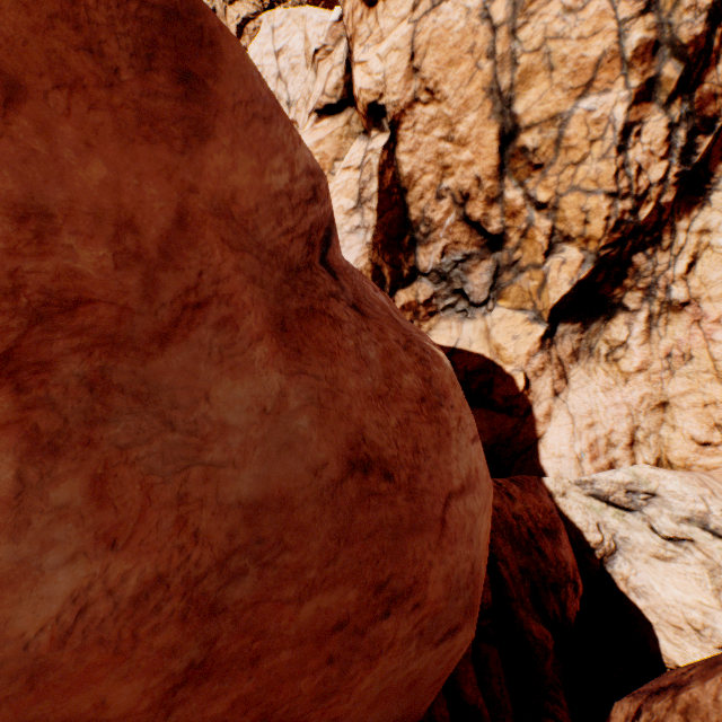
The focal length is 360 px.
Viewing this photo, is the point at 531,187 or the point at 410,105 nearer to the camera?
the point at 531,187

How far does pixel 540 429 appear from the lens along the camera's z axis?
618 inches

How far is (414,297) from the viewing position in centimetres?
1975

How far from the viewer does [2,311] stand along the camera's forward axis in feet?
4.10

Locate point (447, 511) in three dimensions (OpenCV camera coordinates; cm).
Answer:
(81, 142, 340)

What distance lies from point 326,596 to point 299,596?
7.9 inches

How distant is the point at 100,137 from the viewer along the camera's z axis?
1472 mm

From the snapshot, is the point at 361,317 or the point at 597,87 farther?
the point at 597,87

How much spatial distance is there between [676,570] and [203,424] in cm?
1694

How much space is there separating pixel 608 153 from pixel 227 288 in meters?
17.3

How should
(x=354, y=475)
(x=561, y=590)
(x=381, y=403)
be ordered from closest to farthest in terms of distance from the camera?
(x=354, y=475) < (x=381, y=403) < (x=561, y=590)

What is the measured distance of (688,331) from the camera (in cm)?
1546

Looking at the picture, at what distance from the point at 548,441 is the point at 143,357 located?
1692 centimetres

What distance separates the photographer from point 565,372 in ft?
56.0

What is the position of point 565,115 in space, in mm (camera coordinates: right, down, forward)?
(8020, -9611, 14141)

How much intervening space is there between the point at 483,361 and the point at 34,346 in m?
17.8

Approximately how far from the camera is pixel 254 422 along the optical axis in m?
2.20

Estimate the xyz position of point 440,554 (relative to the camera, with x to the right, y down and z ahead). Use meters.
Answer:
(0.69, 1.67, 3.12)

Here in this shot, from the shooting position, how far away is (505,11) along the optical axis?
1425cm

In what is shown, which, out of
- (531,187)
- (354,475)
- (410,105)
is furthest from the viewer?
(410,105)

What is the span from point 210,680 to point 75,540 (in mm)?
1201

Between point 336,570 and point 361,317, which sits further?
point 361,317

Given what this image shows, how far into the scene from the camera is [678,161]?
46.0ft
